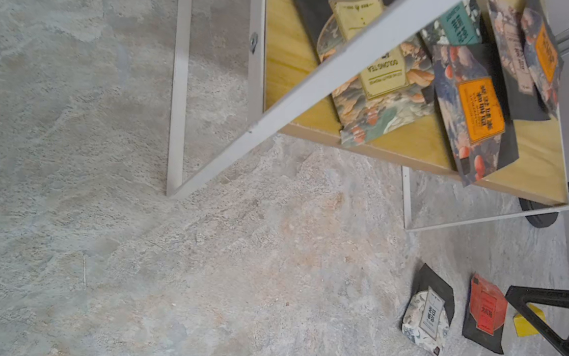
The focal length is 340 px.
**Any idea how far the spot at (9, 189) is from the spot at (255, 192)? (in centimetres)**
17.7 cm.

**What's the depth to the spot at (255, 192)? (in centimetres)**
31.5 cm.

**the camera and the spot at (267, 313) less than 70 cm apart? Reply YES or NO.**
YES.

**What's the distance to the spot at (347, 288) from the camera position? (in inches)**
13.5 in.

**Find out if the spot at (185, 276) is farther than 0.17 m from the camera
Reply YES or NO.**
YES.

